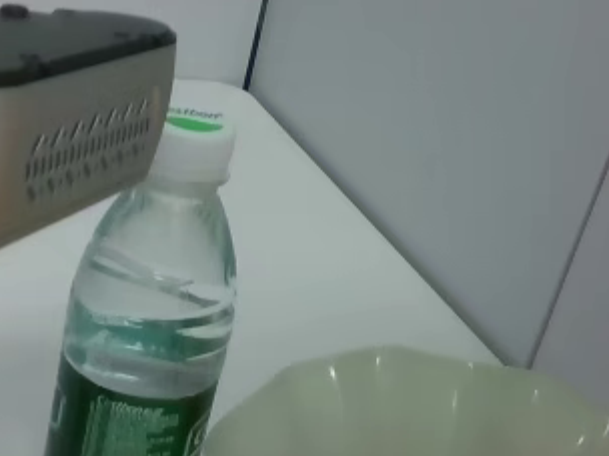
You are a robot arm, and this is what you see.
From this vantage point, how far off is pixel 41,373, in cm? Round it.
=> Roughly 56 centimeters
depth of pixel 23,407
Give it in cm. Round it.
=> Roughly 54 centimeters
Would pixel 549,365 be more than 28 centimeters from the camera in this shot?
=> Yes
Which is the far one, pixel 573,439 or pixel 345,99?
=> Pixel 345,99
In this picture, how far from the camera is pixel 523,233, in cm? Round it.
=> Roughly 66 centimeters
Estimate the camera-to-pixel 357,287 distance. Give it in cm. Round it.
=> Roughly 72 centimeters
